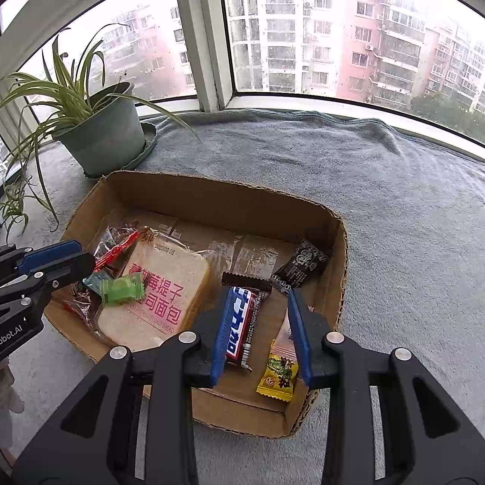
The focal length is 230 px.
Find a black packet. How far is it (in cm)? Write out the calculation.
Pixel: (300, 269)
Edge pixels: (281, 291), (318, 249)
Apparent size = √((318 - 281)² + (291 - 249)²) = 56 px
Actual size ≈ 5.0 cm
Distance = focal length × actual size / apparent size = 230 × 5.0 / 56 = 20.5 cm
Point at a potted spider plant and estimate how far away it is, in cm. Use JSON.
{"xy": [104, 131], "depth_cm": 24.1}
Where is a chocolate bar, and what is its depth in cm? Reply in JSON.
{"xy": [240, 325], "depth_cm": 16.2}
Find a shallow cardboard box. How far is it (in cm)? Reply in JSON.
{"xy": [220, 194], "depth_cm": 20.0}
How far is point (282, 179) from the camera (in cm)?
27.6
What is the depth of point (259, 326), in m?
0.184
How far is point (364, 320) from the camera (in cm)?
18.2
